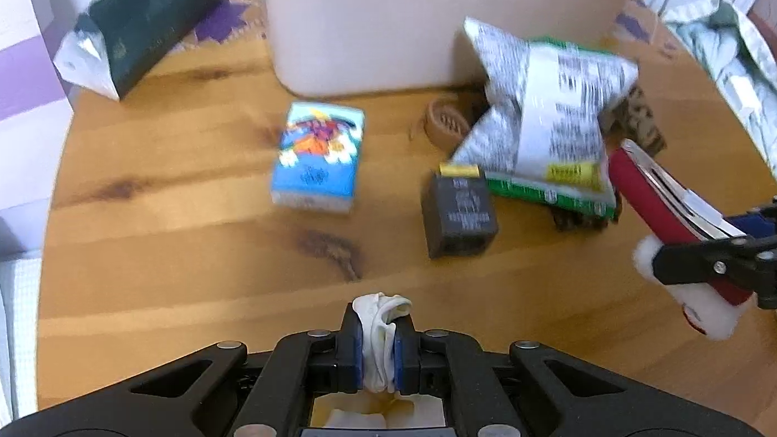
width of the rainbow pony packet at 315,169 ... 1.9 inches
